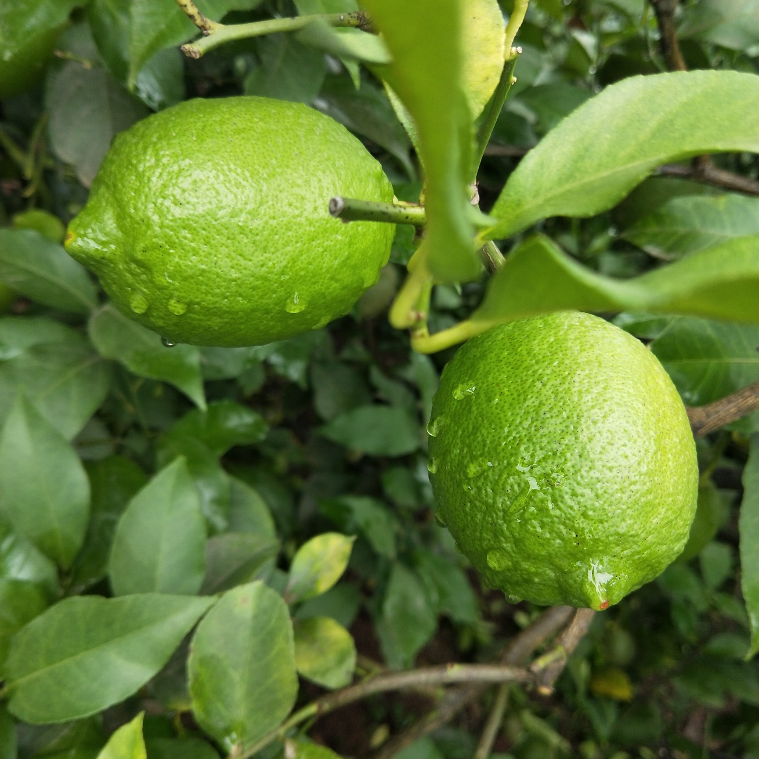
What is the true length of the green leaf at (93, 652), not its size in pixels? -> approximately 0.071 meters
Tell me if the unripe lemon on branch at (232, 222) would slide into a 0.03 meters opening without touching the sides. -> no
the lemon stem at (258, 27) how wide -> approximately 0.004 meters
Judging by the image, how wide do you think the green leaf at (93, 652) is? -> approximately 0.037 meters
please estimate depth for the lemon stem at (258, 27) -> approximately 0.227 meters
